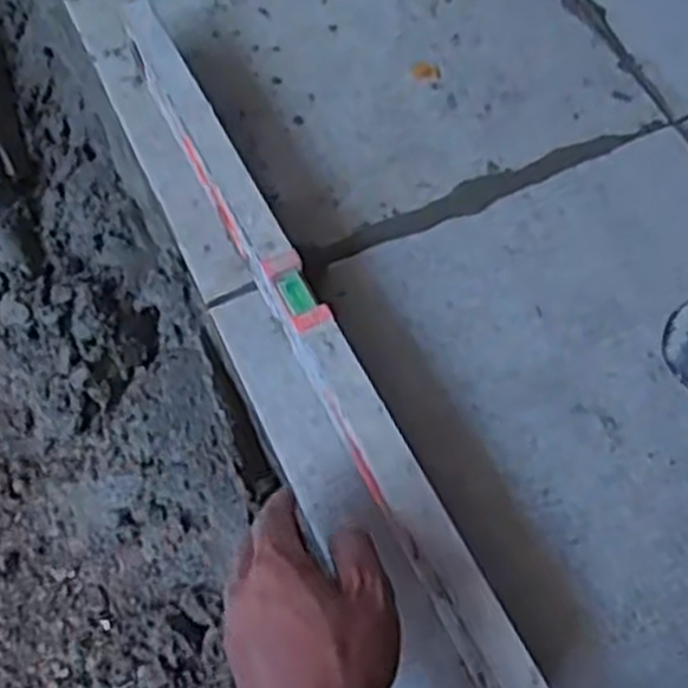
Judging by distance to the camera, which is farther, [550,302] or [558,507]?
[550,302]

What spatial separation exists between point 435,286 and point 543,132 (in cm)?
16.8

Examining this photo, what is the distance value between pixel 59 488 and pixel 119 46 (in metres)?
0.38

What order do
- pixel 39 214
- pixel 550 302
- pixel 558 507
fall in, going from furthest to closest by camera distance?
pixel 39 214 > pixel 550 302 > pixel 558 507

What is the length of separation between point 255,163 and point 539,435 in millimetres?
305

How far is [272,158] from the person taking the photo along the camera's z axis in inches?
27.88

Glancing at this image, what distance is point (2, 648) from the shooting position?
0.58 metres

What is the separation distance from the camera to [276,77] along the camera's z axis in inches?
29.66

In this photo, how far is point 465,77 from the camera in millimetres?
743

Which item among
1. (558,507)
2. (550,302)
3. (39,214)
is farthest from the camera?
(39,214)

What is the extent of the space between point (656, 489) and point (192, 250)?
1.222ft

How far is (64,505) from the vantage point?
63.1 centimetres

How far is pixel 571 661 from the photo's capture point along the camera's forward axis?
1.701ft

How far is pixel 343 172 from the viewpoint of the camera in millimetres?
703

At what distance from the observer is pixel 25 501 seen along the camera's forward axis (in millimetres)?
633

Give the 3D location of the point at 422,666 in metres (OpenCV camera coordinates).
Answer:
(0.047, 0.193, 0.515)

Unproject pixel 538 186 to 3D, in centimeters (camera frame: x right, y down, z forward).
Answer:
(15.1, -11.9, 69.5)

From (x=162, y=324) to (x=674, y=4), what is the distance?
50.8 centimetres

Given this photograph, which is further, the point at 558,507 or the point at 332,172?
the point at 332,172

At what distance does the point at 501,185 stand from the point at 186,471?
0.32 meters

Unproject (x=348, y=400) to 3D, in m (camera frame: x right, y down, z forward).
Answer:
(0.003, 0.036, 0.544)

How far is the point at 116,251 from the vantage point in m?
0.69
